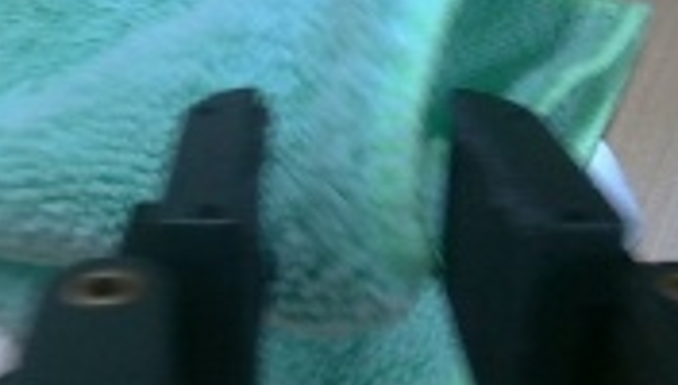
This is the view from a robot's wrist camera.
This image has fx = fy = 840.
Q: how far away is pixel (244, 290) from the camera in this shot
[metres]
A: approx. 0.083 m
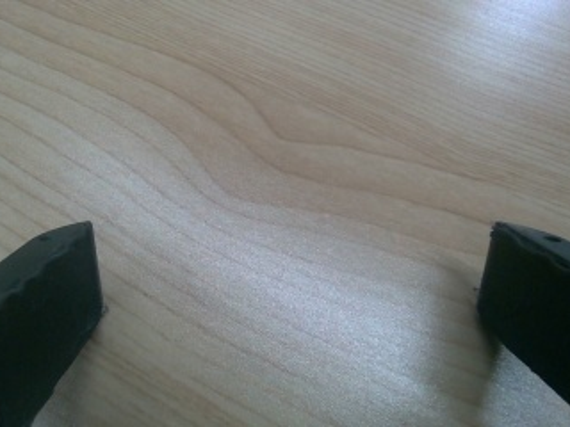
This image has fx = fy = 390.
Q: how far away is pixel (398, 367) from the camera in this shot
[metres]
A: approx. 0.093 m
